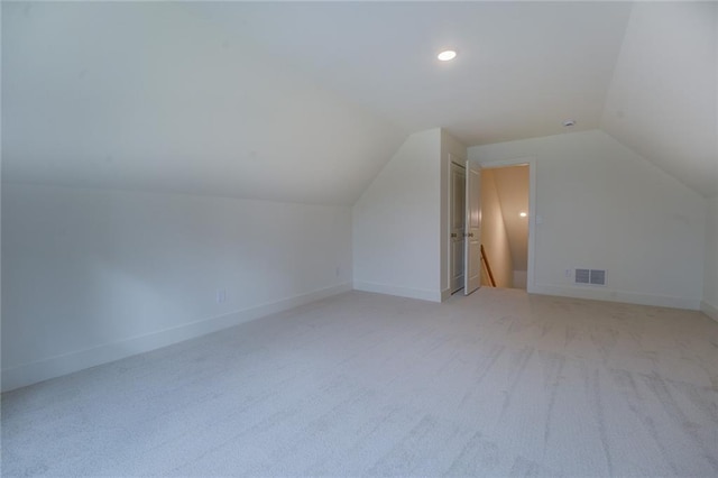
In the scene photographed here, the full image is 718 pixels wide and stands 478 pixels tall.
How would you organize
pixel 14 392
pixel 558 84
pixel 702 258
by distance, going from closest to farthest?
pixel 14 392, pixel 558 84, pixel 702 258

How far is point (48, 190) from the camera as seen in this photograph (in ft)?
7.41

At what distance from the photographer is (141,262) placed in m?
2.73

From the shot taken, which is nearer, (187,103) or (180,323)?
(187,103)

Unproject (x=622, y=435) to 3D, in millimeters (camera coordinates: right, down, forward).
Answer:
(1359, 1017, 1592)

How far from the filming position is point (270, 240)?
385 cm

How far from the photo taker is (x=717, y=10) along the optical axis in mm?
1467

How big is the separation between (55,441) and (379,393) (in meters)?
1.78

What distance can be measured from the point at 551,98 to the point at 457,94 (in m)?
0.99

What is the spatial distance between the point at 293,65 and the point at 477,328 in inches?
119

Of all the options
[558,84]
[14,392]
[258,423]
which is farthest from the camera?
[558,84]

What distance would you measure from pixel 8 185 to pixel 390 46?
2.84 meters

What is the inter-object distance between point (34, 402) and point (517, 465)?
2866mm

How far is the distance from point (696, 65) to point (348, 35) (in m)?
2.15

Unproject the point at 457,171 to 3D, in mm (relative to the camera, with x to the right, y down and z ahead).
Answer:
(1496, -1034, 4695)

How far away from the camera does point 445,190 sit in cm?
432

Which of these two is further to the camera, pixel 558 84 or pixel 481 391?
pixel 558 84

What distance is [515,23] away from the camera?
202 cm

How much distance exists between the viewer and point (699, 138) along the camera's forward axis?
8.16ft

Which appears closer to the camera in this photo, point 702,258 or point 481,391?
point 481,391

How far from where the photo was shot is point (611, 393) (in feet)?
6.50

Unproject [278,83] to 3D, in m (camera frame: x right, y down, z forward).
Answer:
(-0.67, -1.30, 2.57)

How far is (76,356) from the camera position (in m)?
2.39
